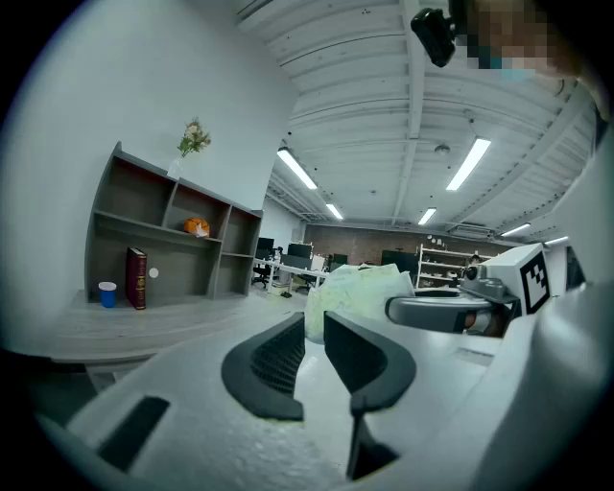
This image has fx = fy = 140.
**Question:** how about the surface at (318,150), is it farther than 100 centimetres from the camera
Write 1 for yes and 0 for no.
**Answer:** 1

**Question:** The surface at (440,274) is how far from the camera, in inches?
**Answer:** 148.5

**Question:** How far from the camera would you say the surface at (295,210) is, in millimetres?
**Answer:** 4934

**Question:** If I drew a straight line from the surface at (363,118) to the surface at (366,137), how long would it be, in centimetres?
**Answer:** 36.2

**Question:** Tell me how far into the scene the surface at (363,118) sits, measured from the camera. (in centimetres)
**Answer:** 149.3

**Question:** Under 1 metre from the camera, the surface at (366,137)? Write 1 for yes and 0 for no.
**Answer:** 0

